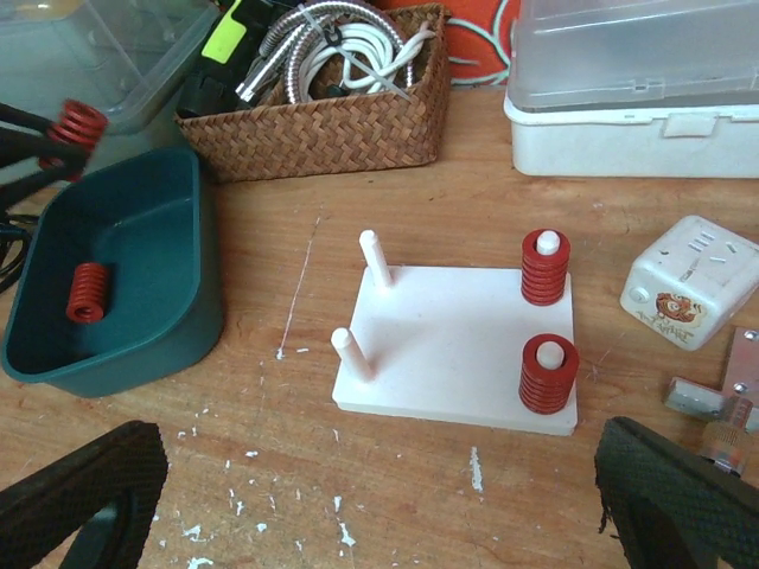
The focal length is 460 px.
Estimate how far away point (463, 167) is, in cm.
45.3
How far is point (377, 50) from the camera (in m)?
0.436
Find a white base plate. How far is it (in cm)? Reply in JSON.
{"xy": [441, 337], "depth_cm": 33.1}
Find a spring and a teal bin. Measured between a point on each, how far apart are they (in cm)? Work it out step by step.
Spring: pixel (85, 308), depth ~ 42.4 cm
Teal bin: pixel (138, 218), depth ~ 50.8 cm
Difference across the image ~ 9.5 cm
Depth difference = 50.8 - 42.4 = 8.4 cm
Straight-line distance = sqrt(difference across the image**2 + depth difference**2) = sqrt(9.5**2 + 8.4**2) = 12.7 cm
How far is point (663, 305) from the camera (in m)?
0.289
